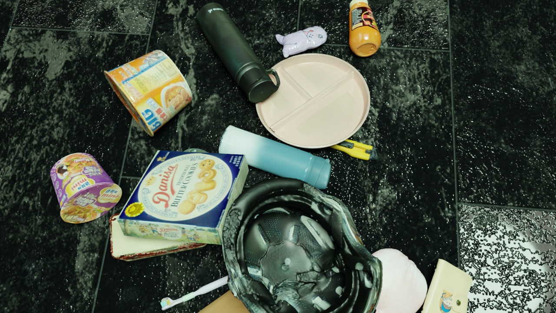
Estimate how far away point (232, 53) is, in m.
0.795
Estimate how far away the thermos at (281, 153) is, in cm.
77.4
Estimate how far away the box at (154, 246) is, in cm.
73.7
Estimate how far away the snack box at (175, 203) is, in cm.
71.0
